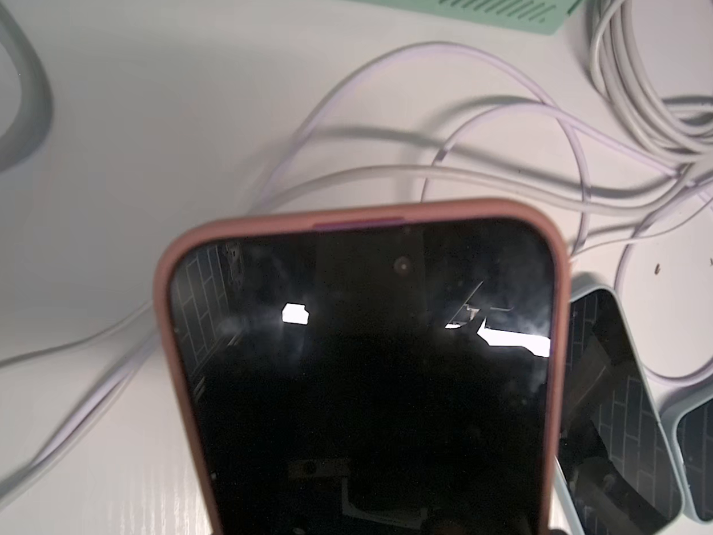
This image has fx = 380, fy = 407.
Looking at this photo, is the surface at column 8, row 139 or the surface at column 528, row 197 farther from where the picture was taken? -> The surface at column 528, row 197
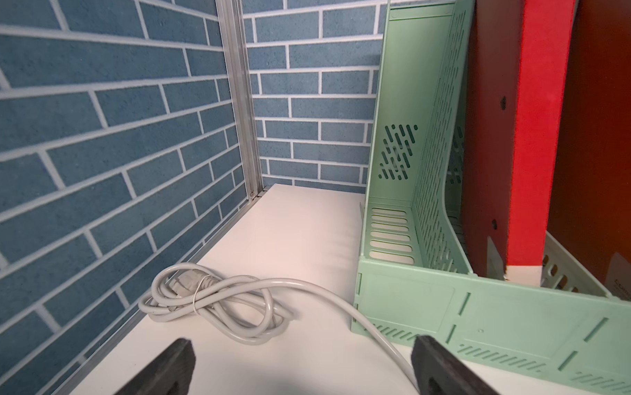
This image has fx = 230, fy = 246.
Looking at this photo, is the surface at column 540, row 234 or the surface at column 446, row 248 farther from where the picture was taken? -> The surface at column 446, row 248
